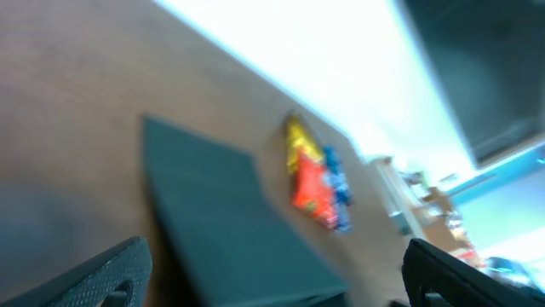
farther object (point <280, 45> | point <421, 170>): point <421, 170>
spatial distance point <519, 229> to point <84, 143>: 269 centimeters
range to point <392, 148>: 128 centimeters
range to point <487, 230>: 208 centimeters
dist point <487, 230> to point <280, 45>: 227 centimeters
